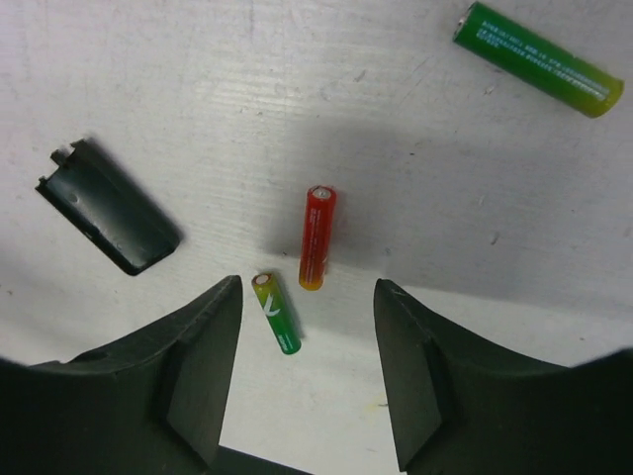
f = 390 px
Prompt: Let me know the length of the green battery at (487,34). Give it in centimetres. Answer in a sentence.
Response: The longest side of the green battery at (487,34) is approximately 4.3 centimeters.

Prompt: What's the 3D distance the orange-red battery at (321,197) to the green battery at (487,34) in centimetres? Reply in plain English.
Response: Straight-line distance, the orange-red battery at (321,197) to the green battery at (487,34): 6.7 centimeters.

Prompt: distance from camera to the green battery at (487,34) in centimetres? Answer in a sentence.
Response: Along the camera's viewing axis, the green battery at (487,34) is 9.4 centimeters out.

